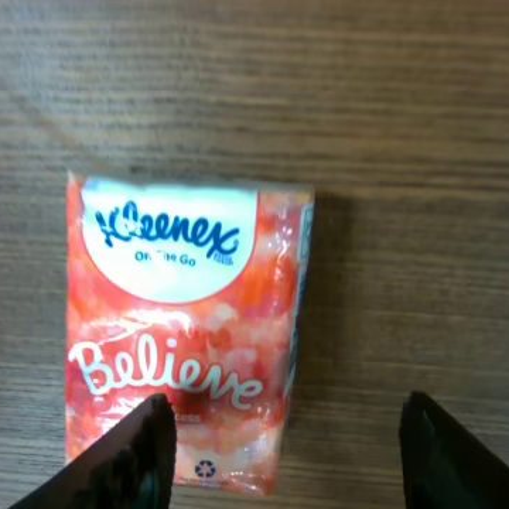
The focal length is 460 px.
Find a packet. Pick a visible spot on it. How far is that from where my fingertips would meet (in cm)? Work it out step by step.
Where the fingertips would meet: pixel (286, 418), depth ≈ 9.5 cm
Packet: pixel (187, 259), depth ≈ 9.7 cm
Ahead = object depth - fingertip depth = 9.7 - 9.5 = 0.2 cm
Right of the fingertips ≈ -2.1 cm
Down from the fingertips ≈ -3.3 cm
Total distance = √(ahead² + right² + down²) = √(0.2² + (-2.1)² + (-3.3)²) = 3.9 cm
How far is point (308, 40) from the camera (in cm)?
11.5
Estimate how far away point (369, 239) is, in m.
0.123
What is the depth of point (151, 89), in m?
0.120
